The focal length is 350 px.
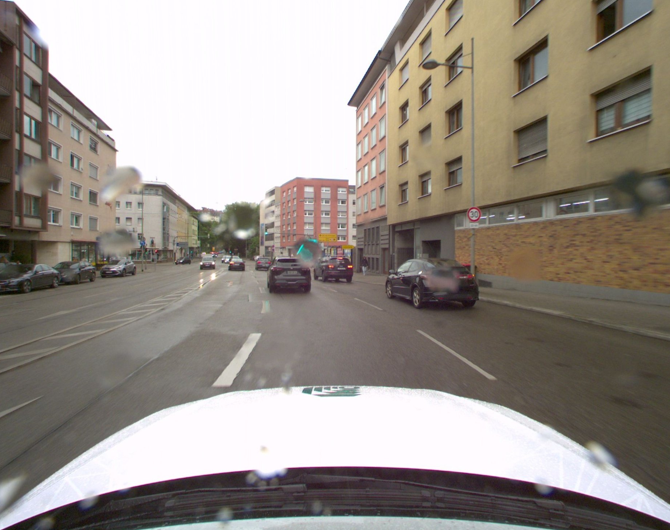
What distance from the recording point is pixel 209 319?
339 inches

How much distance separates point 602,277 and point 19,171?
112 feet

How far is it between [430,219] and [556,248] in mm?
9457

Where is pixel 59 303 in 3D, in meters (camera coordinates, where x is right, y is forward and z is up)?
(-9.97, 12.51, -1.37)

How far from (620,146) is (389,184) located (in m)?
17.8

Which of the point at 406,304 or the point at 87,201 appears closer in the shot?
the point at 406,304

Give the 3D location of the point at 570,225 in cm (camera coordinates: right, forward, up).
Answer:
(783, 1192, 131)

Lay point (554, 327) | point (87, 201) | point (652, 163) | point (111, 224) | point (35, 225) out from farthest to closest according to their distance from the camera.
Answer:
1. point (111, 224)
2. point (87, 201)
3. point (35, 225)
4. point (652, 163)
5. point (554, 327)

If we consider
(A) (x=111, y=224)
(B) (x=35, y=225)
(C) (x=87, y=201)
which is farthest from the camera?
(A) (x=111, y=224)

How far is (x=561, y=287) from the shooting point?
12358 millimetres

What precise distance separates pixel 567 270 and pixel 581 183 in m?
2.92

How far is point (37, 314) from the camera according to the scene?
32.0 ft

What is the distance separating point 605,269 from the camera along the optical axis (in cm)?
1079

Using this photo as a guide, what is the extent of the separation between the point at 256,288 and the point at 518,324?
12.4 meters

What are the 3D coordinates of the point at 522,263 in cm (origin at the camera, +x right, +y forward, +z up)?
(740, 1410, 10)

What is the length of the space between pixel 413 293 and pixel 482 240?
7.84 meters

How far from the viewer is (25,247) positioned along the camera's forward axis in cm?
2874

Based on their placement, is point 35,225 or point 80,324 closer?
point 80,324

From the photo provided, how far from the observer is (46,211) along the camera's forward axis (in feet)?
89.5

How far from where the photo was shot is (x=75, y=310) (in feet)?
34.6

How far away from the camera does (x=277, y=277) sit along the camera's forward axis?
47.9 feet

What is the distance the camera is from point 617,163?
388 inches

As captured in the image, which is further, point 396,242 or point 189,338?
point 396,242
